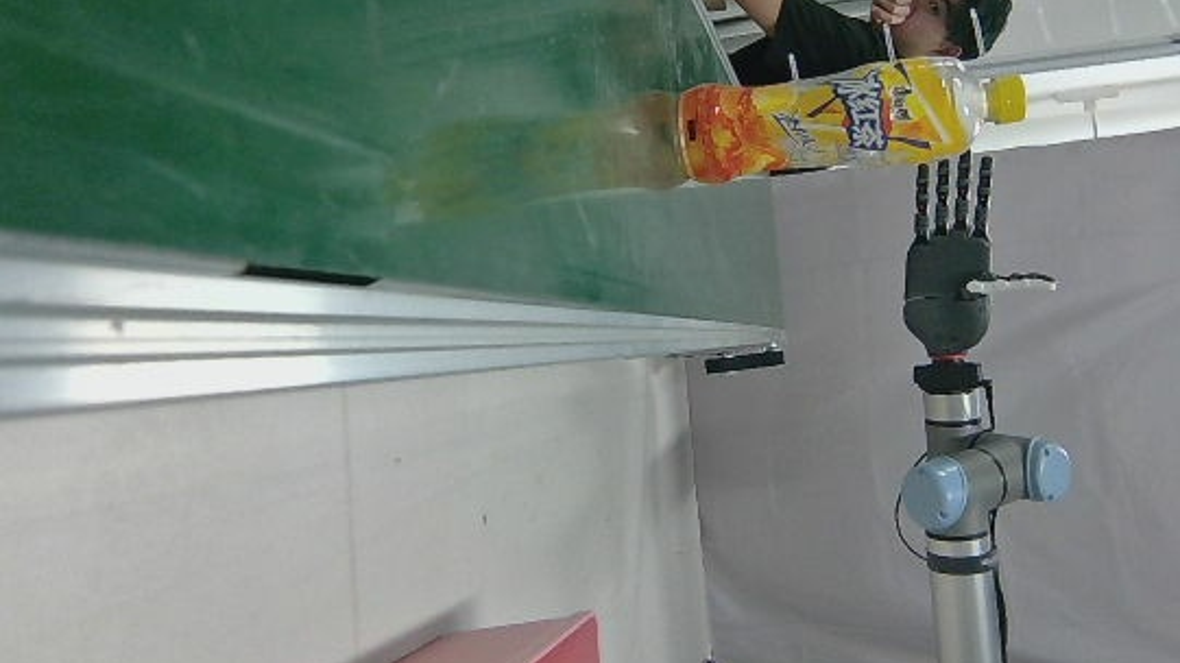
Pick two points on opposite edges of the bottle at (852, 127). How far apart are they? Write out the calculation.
Physical size ≈ 5.9 cm
Endpoints: (847, 74), (856, 163)
Apparent size = √((856 − 847)² + (163 − 74)²) = 89 px
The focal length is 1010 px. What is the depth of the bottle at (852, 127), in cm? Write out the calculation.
Depth = focal length × physical size / apparent size = 1010 × 5.9 / 89 = 67.0 cm
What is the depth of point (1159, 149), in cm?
163.8
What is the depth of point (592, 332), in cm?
38.4
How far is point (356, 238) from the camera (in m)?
0.20
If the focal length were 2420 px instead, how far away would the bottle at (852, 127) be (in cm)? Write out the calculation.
Depth = focal length × physical size / apparent size = 2420 × 5.9 / 89 = 160.4 cm
